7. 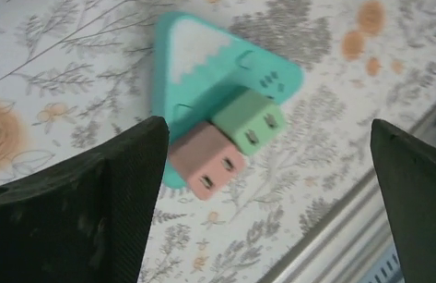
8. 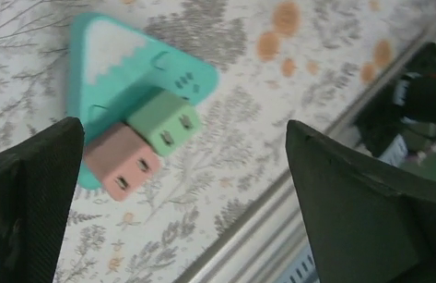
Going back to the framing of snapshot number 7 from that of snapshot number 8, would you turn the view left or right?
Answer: left
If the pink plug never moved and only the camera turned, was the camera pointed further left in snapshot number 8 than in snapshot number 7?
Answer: no
